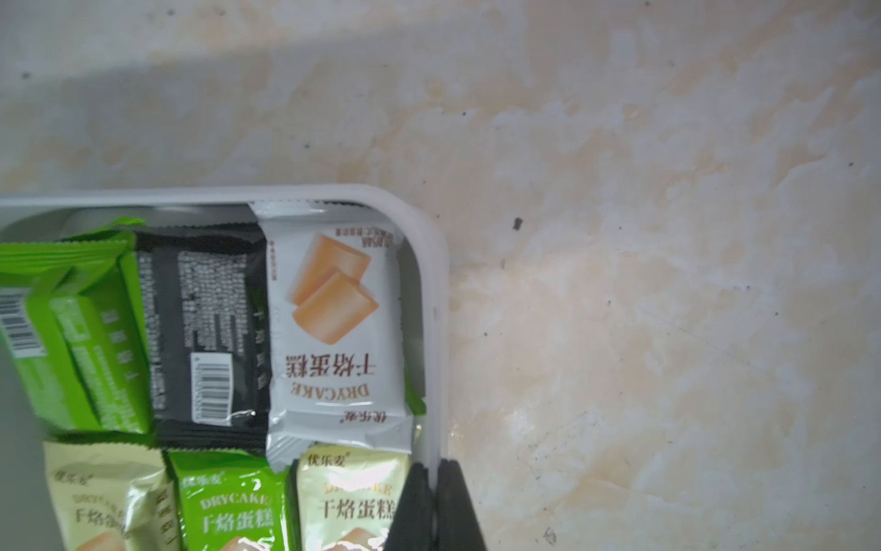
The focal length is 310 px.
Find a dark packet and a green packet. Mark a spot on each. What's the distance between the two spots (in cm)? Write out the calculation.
Dark packet: pixel (200, 267), depth ≈ 11.7 cm
Green packet: pixel (236, 498), depth ≈ 13.0 cm
Difference in the image plane ≈ 9.0 cm
Depth difference = 13.0 − 11.7 = 1.3 cm
Total distance = √(difference in the image plane² + depth difference²) = √(9.0² + 1.3²) = 9.1 cm
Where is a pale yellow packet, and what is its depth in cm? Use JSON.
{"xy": [111, 490], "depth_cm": 12.6}
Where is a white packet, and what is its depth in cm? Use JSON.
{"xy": [331, 245], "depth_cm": 11.4}
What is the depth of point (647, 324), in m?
0.159
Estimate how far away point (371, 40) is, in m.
0.136
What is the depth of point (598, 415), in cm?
16.8
